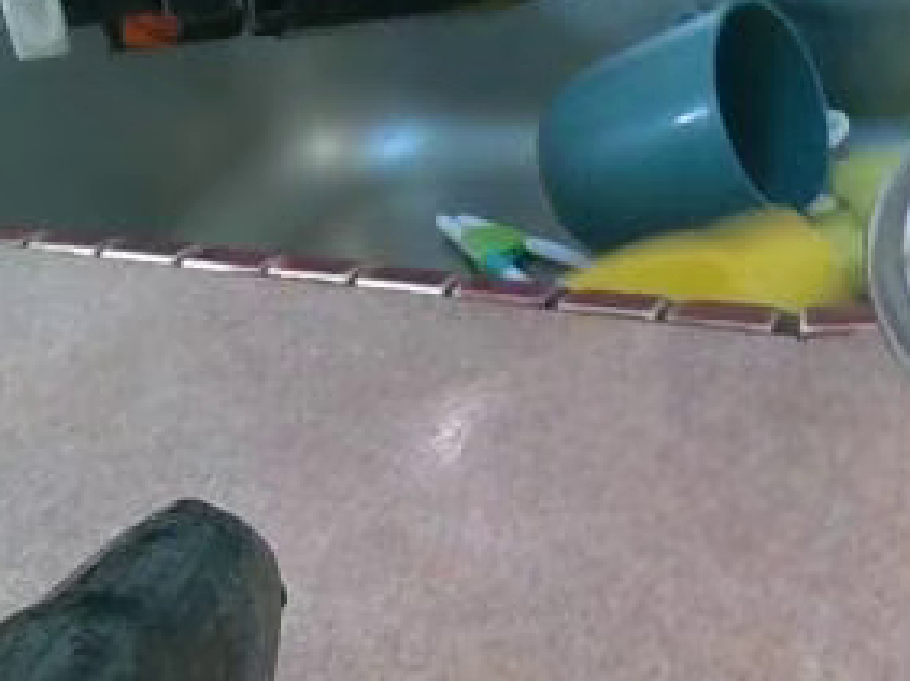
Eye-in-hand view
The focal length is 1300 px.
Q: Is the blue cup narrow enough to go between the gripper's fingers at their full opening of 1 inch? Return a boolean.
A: False
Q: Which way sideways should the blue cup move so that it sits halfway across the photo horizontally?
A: Left
